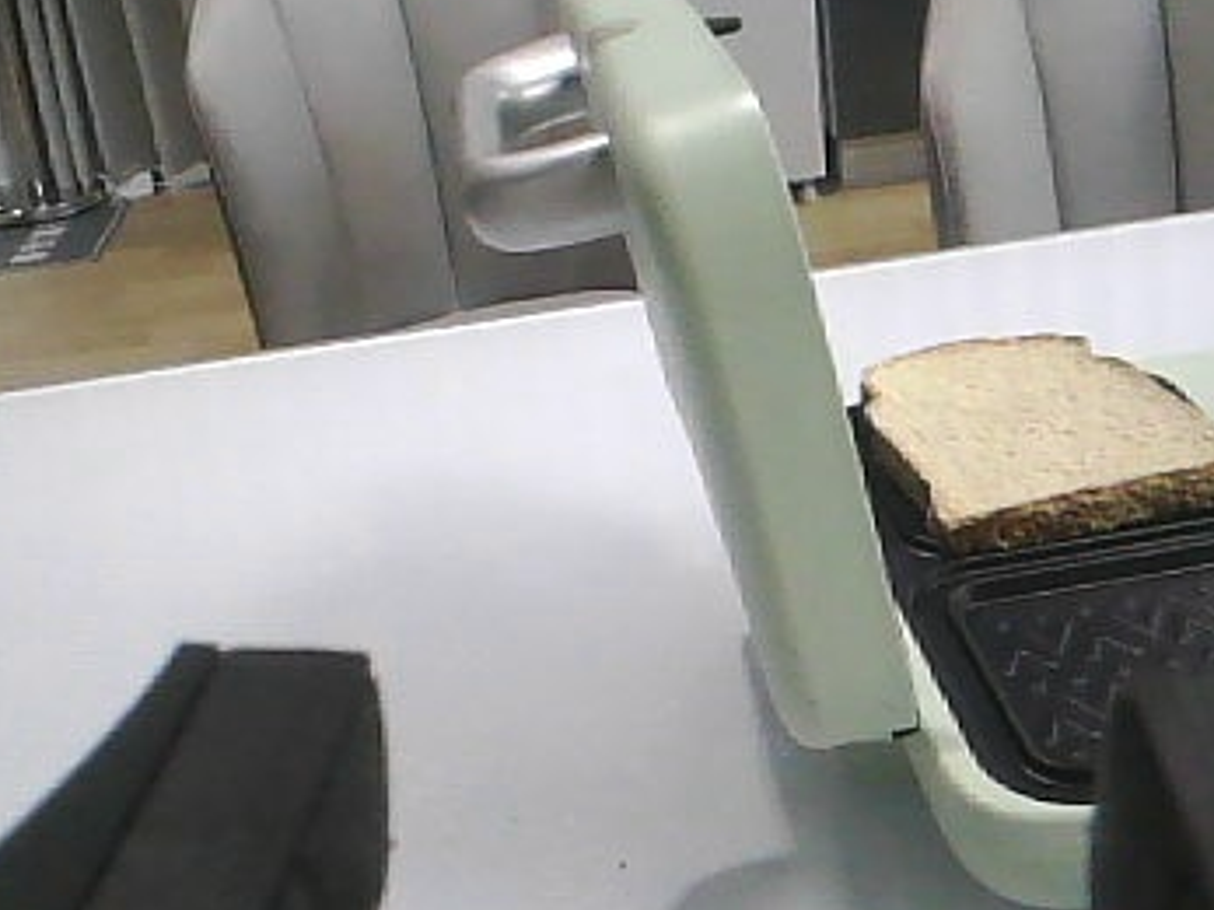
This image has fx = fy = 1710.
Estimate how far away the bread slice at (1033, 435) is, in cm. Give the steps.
Actual size ~ 10.6 cm
Endpoints: (888, 463), (1191, 406)
Size in pixels = sqrt((1191 - 888)**2 + (463 - 406)**2) = 308 px
Depth = focal length * actual size / size in pixels = 1710 * 10.6 / 308 = 58.9 cm
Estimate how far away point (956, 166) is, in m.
1.350
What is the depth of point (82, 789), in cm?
9.6
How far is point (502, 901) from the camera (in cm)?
50.0
